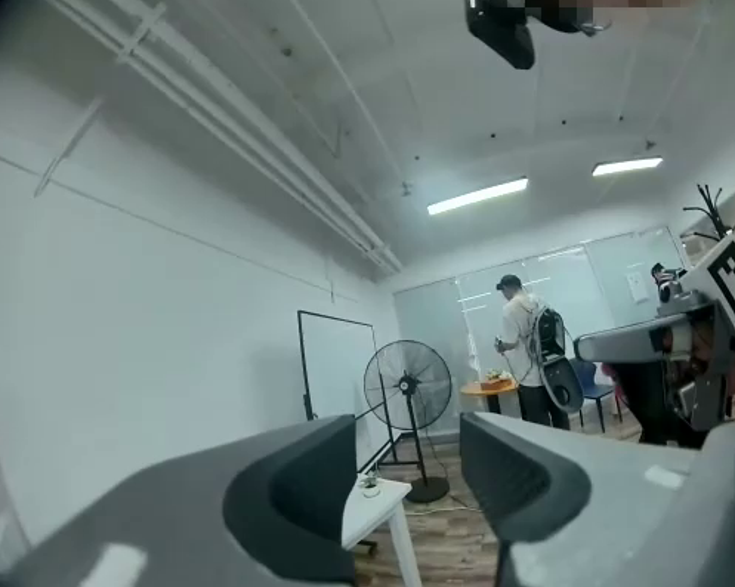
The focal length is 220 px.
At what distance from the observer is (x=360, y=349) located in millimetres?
2114

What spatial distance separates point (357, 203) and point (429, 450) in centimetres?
339.0

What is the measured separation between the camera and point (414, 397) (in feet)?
5.694

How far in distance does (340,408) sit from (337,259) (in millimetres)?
1830

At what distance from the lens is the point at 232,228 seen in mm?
1557

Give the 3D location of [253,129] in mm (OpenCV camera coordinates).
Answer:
(-776, -1071, 1247)

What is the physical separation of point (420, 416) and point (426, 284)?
2028 mm

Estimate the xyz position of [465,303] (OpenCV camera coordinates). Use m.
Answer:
(1.375, 0.141, 2.947)

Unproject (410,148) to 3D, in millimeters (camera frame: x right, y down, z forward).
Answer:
(475, -1796, 2457)

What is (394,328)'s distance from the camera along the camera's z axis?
10.956 ft

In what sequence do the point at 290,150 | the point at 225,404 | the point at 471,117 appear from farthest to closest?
the point at 471,117 > the point at 290,150 > the point at 225,404

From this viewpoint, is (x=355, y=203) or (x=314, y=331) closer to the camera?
(x=314, y=331)

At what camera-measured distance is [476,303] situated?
2.872 m

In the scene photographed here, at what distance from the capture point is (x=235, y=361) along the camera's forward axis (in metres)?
1.305

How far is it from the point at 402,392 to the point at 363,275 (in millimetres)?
2043

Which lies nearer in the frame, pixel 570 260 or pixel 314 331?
pixel 314 331

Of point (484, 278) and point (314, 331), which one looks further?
point (484, 278)

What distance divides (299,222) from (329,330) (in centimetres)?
125.9

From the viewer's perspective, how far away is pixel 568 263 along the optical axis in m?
2.332

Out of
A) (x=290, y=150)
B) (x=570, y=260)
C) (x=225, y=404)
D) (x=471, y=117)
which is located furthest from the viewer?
(x=570, y=260)

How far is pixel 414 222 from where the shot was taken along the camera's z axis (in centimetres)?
354.4

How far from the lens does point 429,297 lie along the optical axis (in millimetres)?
3207

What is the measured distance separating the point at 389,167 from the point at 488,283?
2080mm
